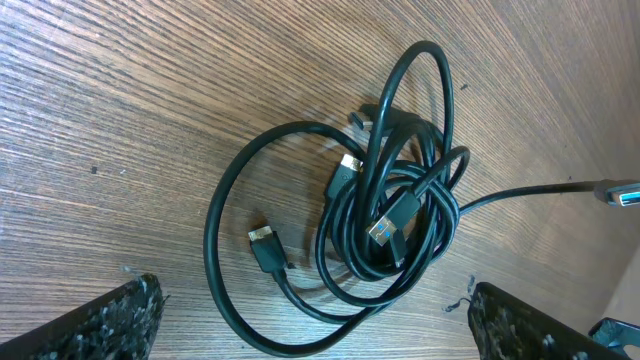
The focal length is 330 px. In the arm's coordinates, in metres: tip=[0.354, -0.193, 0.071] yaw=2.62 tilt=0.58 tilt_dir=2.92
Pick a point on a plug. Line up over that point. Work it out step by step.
Plug: pixel (267, 249)
Spot straight below the gripper: (230, 205)
Gap right in the picture ≈ 0.015 m
Gap up in the picture ≈ -0.024 m
Picture right, in the arm's axes = (cos(yaw), sin(yaw)) = (cos(2.62), sin(2.62)) = (-0.867, 0.498)
Picture up, in the arm's axes = (-sin(yaw), cos(yaw)) = (-0.498, -0.867)
Move = gap right × picture right + gap up × picture up = 0.015 × (-0.867, 0.498) + (-0.024) × (-0.498, -0.867) = (-0.001, 0.028) m
New position = tip + move = (0.354, -0.193) + (-0.001, 0.028) = (0.353, -0.165) m
Length of the move = √((-0.001)² + 0.028²) = 0.028 m
Already lined up (within 0.02 m)? 0.028 ≥ 0.02, so no
